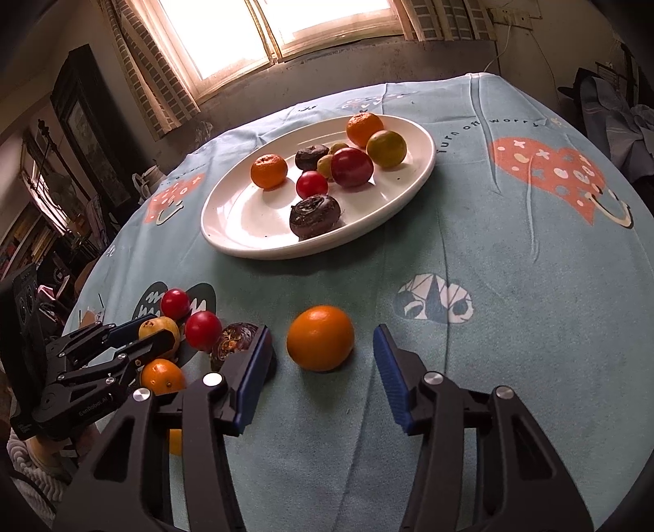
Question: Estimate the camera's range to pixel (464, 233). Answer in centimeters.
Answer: 15.2

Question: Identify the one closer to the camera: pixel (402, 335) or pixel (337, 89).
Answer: pixel (402, 335)

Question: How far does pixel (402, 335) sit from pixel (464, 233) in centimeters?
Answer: 8.2

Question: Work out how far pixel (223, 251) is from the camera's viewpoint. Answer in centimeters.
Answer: 18.9

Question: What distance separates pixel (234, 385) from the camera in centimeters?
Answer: 7.6

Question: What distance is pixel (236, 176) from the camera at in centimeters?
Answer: 30.6

